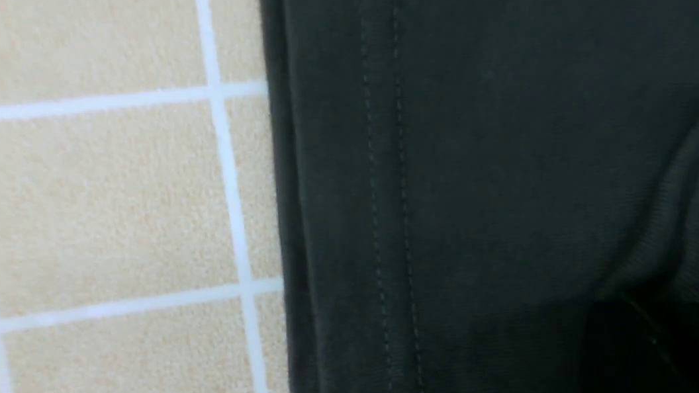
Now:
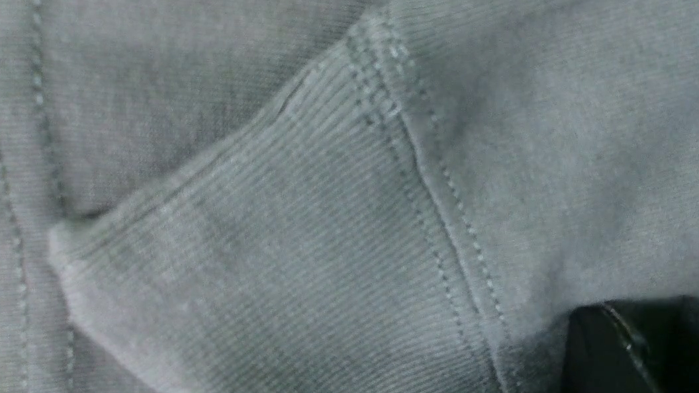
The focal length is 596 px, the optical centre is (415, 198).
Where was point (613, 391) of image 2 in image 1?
on the gripper
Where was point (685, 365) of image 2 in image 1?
on the gripper
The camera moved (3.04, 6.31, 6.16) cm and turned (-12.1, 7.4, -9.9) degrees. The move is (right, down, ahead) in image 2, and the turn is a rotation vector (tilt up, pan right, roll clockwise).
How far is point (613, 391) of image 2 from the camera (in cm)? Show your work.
Same point in image 1: it moves with the camera, so can't triangulate
Depth: about 8.8 cm
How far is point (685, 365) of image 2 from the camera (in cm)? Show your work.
Same point in image 1: it moves with the camera, so can't triangulate
Depth: about 11.1 cm
